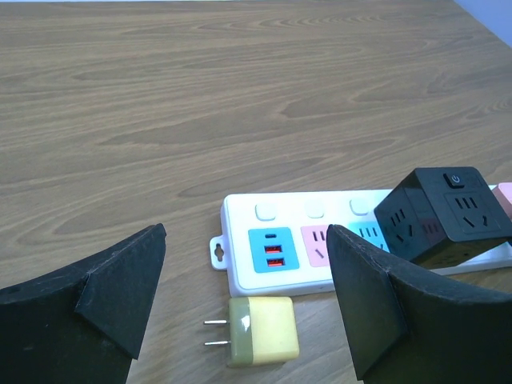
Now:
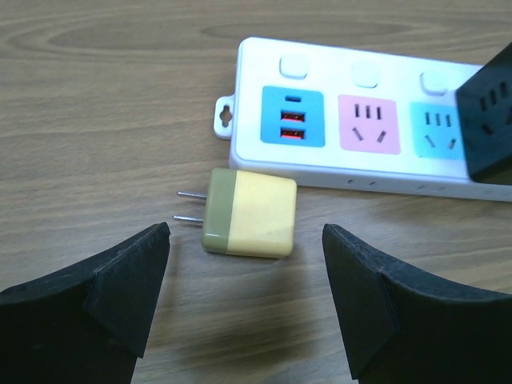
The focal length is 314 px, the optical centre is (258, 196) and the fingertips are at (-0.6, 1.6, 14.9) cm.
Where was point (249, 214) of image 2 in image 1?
[264, 331]
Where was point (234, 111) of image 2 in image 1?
[230, 252]
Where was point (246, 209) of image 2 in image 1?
[261, 327]
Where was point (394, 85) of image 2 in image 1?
[334, 212]
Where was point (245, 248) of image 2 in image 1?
[265, 359]
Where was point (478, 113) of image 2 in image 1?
[392, 226]
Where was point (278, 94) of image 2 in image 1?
[260, 234]
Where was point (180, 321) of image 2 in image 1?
out of view
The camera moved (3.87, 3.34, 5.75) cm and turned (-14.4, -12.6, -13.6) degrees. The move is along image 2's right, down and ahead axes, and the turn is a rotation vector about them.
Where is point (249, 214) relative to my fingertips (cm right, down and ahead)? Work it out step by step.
In image 1: (264, 331)
Lens distortion: small
Without the rotation = (264, 331) rotated by (14.4, 12.6, 13.6) degrees = (310, 253)
Disparity in x = 310 - 249 = 61 px
Pixels from centre = 310 - 258 = 52 px
Depth = (focal length · move right - pixels from centre · move ahead) / disparity = (314 · 3.87 - 52 · 5.75) / 61 = (1215.18 - 299) / 61 = 916.18 / 61 = 15.0 cm
Right of the camera = (x - centre x) · depth / focal length = (249 - 258) · 15.0 / 314 = -0.4 cm
Down from the camera = (y - centre y) · depth / focal length = (214 - 196) · 15.0 / 314 = 0.9 cm
Offset = (right, down, depth) - fingertips = (-0.4, 0.9, 15.0) - (-0.6, 1.6, 14.9) = (0.2, -0.7, 0.1) cm
Between the fingers? maybe
